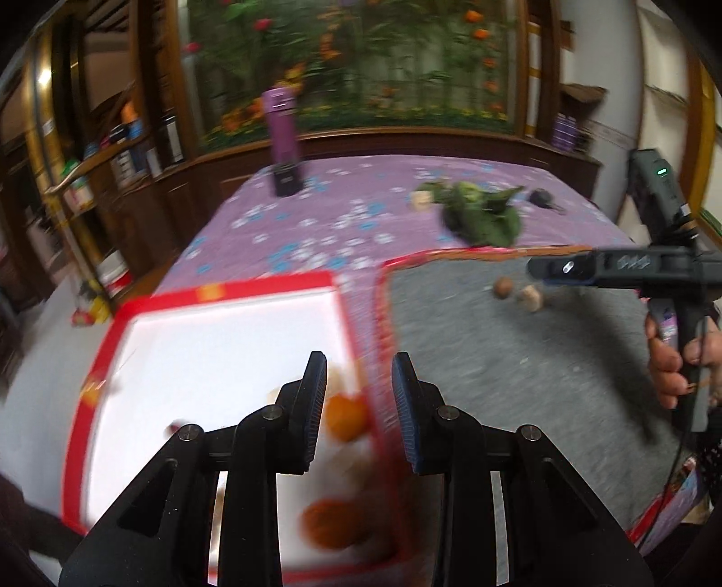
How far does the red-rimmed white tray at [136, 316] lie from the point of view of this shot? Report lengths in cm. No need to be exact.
26 cm
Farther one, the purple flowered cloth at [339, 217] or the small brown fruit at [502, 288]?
the purple flowered cloth
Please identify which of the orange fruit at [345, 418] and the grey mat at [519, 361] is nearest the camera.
the orange fruit
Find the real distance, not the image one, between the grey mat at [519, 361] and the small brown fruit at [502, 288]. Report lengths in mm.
86 mm
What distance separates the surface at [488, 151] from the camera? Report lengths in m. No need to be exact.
1.24 m
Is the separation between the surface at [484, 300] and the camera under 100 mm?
no
